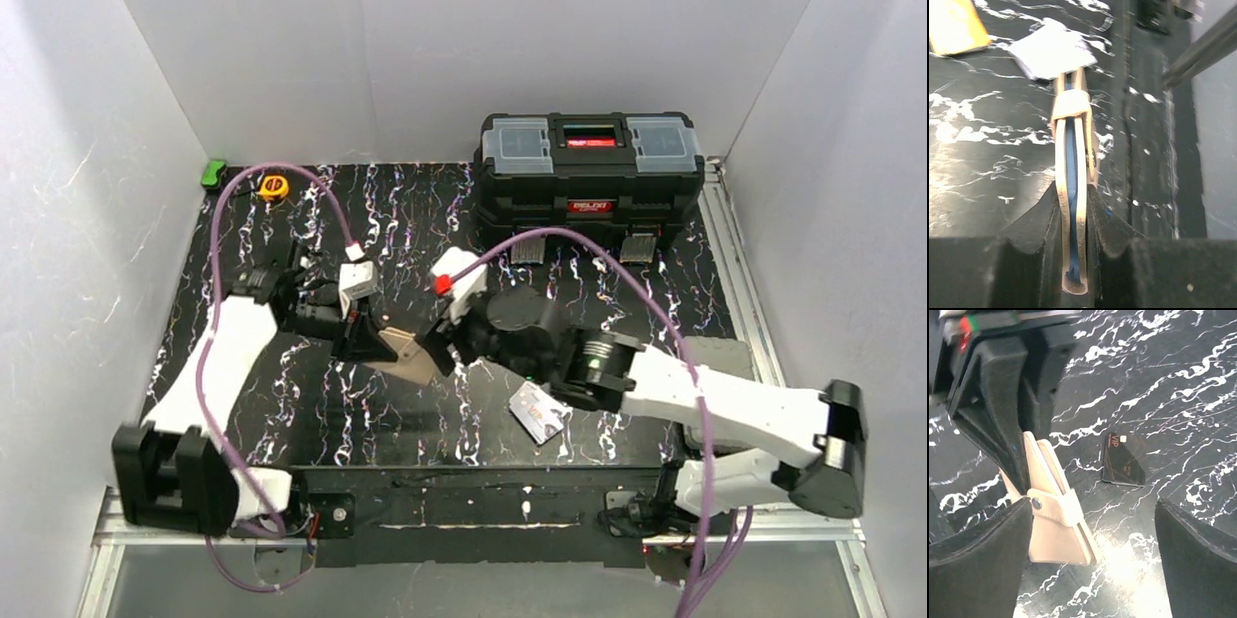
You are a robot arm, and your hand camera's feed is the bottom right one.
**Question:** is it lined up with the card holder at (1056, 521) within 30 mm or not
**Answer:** No.

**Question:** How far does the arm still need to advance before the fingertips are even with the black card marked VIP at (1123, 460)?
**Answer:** 207 mm.

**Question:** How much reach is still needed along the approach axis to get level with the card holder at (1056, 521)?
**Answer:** 20 mm.

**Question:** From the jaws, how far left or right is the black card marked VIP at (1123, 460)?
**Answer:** Right: 48 mm.

